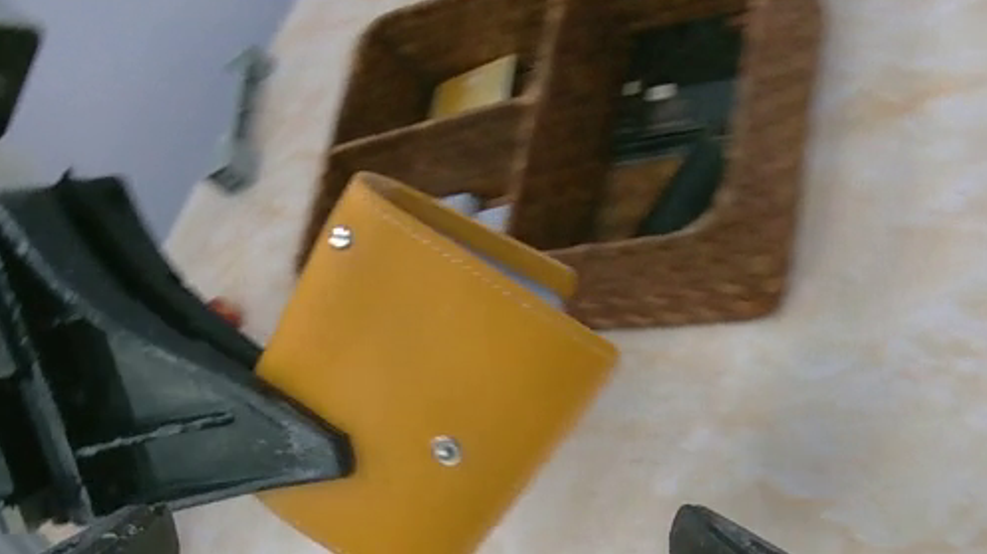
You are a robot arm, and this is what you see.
the card holder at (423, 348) from gripper fingertips ... 8.7 cm
the metal stud at (447, 453) depth along approach from the fingertips ... 6.3 cm
left/right shift for the metal stud at (447, 453) ... right: 0.6 cm
